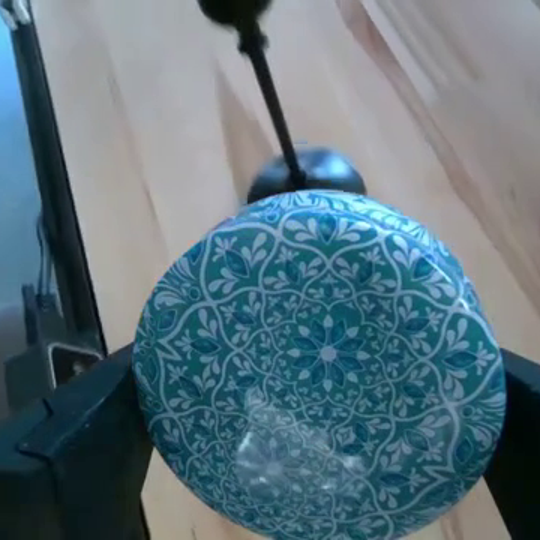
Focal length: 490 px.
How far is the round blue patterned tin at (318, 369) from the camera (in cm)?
8.1
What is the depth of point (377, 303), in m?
0.073
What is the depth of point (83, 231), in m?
0.313
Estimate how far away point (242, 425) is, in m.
0.080
